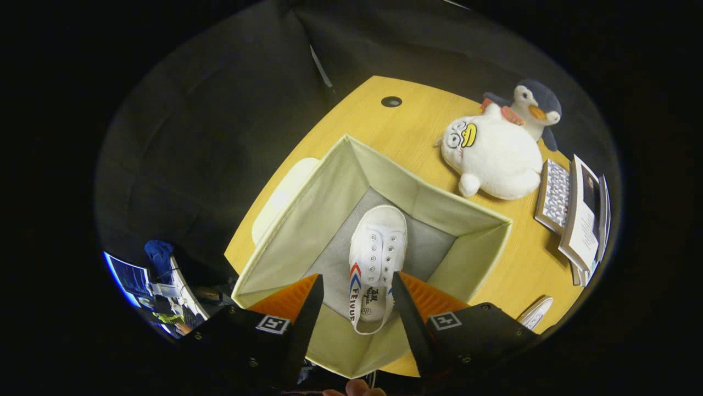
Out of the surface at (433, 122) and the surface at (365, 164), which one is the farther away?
the surface at (433, 122)
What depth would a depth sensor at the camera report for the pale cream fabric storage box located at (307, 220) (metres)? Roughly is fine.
around 0.22 m
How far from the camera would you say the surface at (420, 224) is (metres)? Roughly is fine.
around 0.30 m
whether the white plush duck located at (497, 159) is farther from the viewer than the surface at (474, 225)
yes
